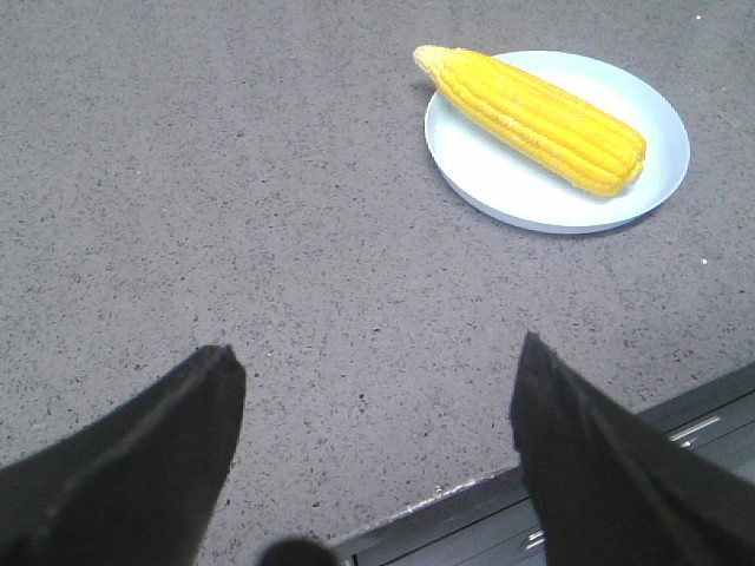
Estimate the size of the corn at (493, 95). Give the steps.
Real size ≈ 18.3 cm
Edge pixels: (414, 51), (637, 174)
Apparent size = sqrt((637 - 414)^2 + (174 - 51)^2) = 255 px
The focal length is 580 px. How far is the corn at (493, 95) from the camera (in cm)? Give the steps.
Depth = focal length * real size / apparent size = 580 * 18.3 / 255 = 41.6 cm
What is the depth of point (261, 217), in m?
0.394
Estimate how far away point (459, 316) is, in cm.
34.6
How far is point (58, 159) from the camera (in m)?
0.429
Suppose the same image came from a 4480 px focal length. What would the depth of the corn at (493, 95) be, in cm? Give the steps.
Depth = focal length * real size / apparent size = 4480 * 18.3 / 255 = 321.5 cm
